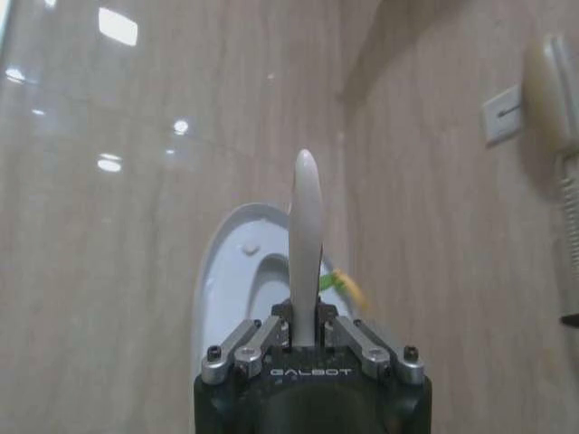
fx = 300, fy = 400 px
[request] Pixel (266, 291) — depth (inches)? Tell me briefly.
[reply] From the lens, pixel (266, 291) is about 26.2 inches away.
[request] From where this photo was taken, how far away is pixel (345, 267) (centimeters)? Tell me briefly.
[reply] Pixel (345, 267) sits 116.6 centimeters from the camera.
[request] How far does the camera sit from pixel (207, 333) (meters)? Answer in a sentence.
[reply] From where the picture was taken, pixel (207, 333) is about 0.513 meters away.
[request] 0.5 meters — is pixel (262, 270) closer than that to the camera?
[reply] no
